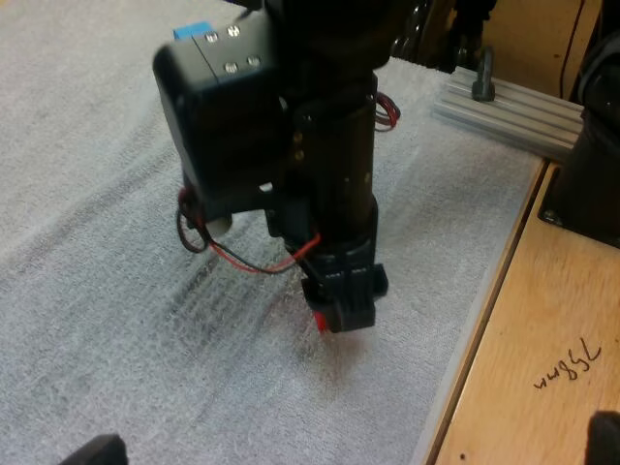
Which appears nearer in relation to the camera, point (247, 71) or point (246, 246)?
point (247, 71)

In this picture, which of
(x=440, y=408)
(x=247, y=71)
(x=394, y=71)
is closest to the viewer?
(x=247, y=71)

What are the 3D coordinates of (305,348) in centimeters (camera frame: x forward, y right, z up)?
(42.1, -1.2, -7.6)

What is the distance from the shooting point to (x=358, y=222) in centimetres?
31.8

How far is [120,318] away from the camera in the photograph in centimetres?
40.5

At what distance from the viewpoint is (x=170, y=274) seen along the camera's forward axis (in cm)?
43.6

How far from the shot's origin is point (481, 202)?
53.6 centimetres

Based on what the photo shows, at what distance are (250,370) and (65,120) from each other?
0.277 meters

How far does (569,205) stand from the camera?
512mm

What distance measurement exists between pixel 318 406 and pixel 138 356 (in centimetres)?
12.4

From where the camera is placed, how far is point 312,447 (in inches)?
14.86

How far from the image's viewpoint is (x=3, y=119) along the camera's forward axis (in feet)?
1.638

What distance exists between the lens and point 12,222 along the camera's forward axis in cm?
43.4

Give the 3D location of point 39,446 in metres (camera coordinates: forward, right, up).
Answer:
(0.343, -0.164, -0.118)

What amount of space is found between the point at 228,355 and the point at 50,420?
11.5cm

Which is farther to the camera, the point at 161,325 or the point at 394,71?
the point at 394,71

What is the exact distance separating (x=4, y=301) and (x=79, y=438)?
0.381 ft

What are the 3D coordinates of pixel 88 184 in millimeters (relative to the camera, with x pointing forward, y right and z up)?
(469, -185, 46)

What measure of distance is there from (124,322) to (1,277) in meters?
0.089

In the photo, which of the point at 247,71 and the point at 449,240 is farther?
the point at 449,240

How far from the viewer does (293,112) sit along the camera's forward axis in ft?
0.848

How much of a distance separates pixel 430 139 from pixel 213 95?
391 mm

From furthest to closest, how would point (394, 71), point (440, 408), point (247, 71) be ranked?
point (394, 71)
point (440, 408)
point (247, 71)
